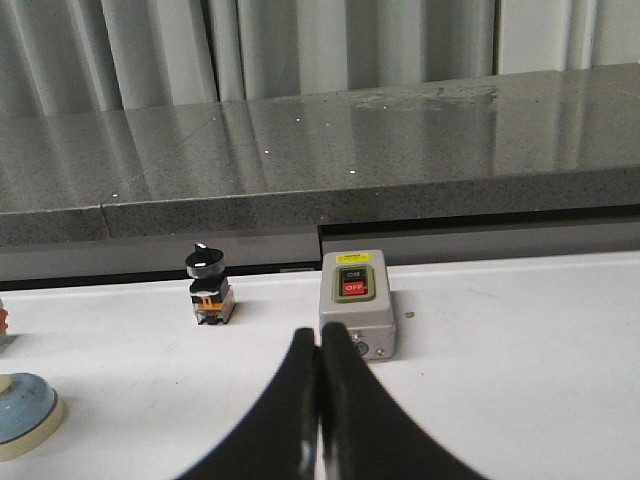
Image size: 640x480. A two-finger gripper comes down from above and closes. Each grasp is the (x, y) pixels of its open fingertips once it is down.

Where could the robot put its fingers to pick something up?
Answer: [[177, 284], [239, 269]]

